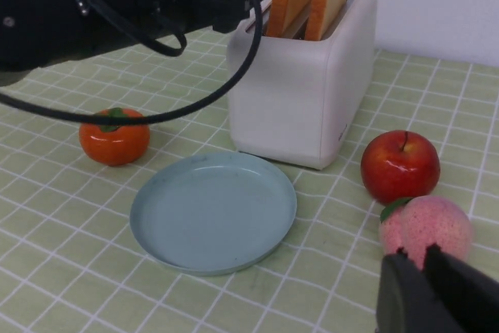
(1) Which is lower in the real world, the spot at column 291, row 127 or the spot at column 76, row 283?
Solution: the spot at column 76, row 283
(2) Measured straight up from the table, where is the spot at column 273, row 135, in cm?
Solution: 5.9 cm
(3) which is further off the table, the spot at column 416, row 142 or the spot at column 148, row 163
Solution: the spot at column 416, row 142
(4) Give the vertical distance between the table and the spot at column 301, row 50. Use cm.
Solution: 16.0 cm
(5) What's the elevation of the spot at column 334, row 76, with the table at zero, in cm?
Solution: 13.5 cm
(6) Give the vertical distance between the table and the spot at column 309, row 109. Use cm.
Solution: 10.0 cm
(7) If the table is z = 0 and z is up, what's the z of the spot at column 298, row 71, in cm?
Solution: 14.2 cm
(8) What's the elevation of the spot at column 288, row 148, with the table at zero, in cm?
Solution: 4.5 cm
